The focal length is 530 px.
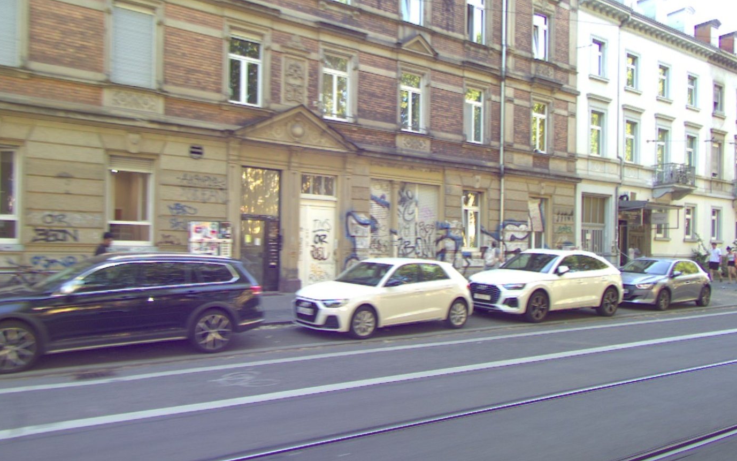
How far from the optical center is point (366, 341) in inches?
361

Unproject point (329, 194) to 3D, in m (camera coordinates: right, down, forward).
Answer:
(-1.29, -1.11, 17.07)

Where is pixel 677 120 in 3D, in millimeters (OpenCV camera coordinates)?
(16408, -5612, 30255)

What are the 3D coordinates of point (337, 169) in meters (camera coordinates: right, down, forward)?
(-1.05, -1.89, 17.12)

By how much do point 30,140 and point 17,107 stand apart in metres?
0.74

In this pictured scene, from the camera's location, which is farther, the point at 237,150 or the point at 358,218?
the point at 358,218

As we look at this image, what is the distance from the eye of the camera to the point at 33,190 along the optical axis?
1185cm

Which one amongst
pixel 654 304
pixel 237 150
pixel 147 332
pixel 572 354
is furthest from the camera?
pixel 654 304

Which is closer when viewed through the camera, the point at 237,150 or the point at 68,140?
the point at 68,140

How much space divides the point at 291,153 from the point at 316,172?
50.2 inches

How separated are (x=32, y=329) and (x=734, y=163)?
1539 inches

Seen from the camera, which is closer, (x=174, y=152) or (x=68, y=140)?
(x=68, y=140)

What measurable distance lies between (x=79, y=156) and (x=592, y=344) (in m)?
11.9

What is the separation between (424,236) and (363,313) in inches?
403

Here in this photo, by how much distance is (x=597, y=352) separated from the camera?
823 centimetres

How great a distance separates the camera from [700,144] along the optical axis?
31795mm

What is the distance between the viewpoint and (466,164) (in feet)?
66.7

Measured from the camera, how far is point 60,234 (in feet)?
39.9

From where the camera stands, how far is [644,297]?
52.3 ft

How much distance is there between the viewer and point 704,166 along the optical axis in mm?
32056

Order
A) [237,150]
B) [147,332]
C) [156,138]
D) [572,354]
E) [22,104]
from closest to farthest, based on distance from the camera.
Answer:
[147,332] < [572,354] < [22,104] < [156,138] < [237,150]

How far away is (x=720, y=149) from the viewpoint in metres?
33.2

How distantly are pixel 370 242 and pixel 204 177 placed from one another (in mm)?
6288
